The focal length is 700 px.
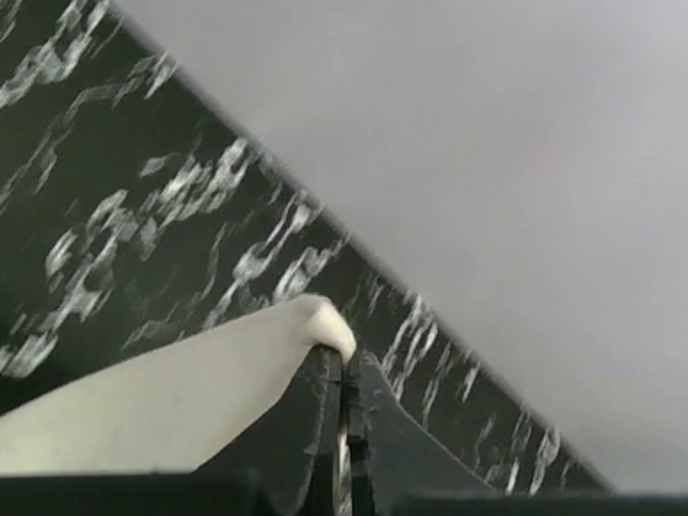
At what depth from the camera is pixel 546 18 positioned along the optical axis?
41.5 cm

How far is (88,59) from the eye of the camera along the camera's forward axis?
552 mm

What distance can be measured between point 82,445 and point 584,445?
2.155ft

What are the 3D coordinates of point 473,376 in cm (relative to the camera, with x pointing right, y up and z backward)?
(13.3, -12.2, -70.6)

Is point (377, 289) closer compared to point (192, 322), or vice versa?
point (192, 322)

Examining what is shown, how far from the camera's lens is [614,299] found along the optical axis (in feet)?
1.847

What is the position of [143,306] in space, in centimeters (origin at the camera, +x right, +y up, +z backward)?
(-15.0, -3.7, -52.0)

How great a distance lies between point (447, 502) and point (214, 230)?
0.554 meters

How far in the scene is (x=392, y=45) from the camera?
48.0cm

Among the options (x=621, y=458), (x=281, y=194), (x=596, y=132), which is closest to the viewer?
(x=596, y=132)

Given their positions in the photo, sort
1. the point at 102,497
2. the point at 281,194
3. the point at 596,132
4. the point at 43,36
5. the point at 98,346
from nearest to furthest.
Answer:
the point at 102,497, the point at 596,132, the point at 98,346, the point at 43,36, the point at 281,194

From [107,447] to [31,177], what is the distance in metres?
0.345

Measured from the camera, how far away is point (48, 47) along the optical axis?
534 mm

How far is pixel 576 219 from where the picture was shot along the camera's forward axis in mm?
518

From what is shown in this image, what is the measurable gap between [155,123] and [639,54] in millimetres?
366

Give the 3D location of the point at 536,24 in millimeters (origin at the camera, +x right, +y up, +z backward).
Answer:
(116, 141, -421)

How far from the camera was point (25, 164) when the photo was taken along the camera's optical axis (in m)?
0.499

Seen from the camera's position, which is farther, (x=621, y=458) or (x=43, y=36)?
(x=621, y=458)

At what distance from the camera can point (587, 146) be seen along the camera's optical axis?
46.8 centimetres

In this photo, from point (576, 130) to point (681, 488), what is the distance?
18.65 inches

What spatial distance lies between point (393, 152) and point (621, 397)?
0.333 meters

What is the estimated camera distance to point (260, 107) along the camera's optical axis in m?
0.587

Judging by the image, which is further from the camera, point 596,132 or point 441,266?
point 441,266
